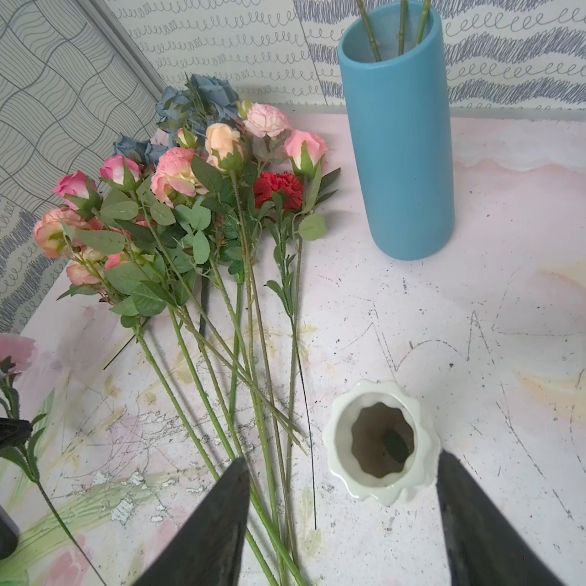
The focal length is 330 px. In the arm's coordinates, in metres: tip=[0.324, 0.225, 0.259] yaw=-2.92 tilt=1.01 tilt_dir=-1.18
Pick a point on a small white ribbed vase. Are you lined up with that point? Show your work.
Small white ribbed vase: at (381, 490)
Where the gripper would land if it went straight down: (376, 479)
Offset right in the picture ≈ 0.002 m
Offset up in the picture ≈ -0.005 m
Picture right, in the arm's axes = (cos(yaw), sin(yaw)) = (cos(-2.92), sin(-2.92)) = (-0.976, -0.220)
Picture up, in the arm's axes = (-sin(yaw), cos(yaw)) = (0.220, -0.976)
Move = offset right · picture right + offset up · picture up = 0.002 · (-0.976, -0.220) + (-0.005) · (0.220, -0.976) = (-0.003, 0.004) m
Target = tip + move = (0.324, 0.225) + (-0.003, 0.004) = (0.321, 0.229) m
Length of the move = √((-0.003)² + 0.004²) = 0.005 m
Lined up (within 0.02 m)? 0.005 < 0.02, so yes
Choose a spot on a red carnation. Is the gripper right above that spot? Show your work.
Red carnation: at (279, 187)
Where the gripper would land if it went straight down: (376, 479)
Offset right in the picture ≈ -0.128 m
Offset up in the picture ≈ 0.311 m
Picture right, in the arm's axes = (cos(yaw), sin(yaw)) = (cos(-2.92), sin(-2.92)) = (-0.976, -0.220)
Picture up, in the arm's axes = (-sin(yaw), cos(yaw)) = (0.220, -0.976)
Move = offset right · picture right + offset up · picture up = -0.128 · (-0.976, -0.220) + 0.311 · (0.220, -0.976) = (0.193, -0.275) m
Target = tip + move = (0.324, 0.225) + (0.193, -0.275) = (0.517, -0.050) m
Length of the move = √(0.193² + (-0.275)²) = 0.336 m
Lined up (within 0.02 m)? 0.336 ≥ 0.02, so no
